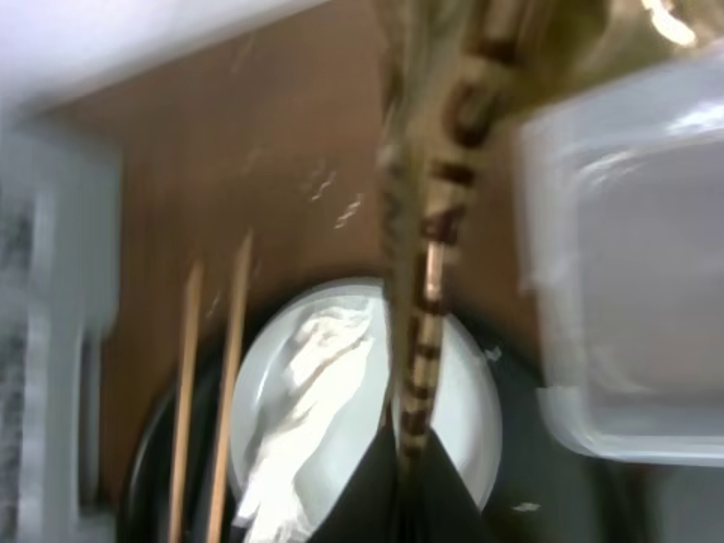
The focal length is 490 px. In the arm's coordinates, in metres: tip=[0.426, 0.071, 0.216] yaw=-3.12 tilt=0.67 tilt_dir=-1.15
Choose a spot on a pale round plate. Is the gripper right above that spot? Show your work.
Pale round plate: at (466, 423)
Where the gripper would land: (511, 388)
Error right in the picture ~ -0.027 m
Error up in the picture ~ -0.021 m
Picture right, in the arm's axes = (cos(yaw), sin(yaw)) = (cos(-3.12), sin(-3.12)) = (-1.000, -0.022)
Picture up, in the arm's axes = (-sin(yaw), cos(yaw)) = (0.022, -1.000)
Move = error right * picture right + error up * picture up = -0.027 * (-1.000, -0.022) + (-0.021) * (0.022, -1.000) = (0.027, 0.022) m
New position = tip + move = (0.426, 0.071) + (0.027, 0.022) = (0.453, 0.093) m
Length of the move = sqrt(0.027**2 + 0.022**2) = 0.035 m
Lined up (within 0.02 m)? 0.035 >= 0.02, so no
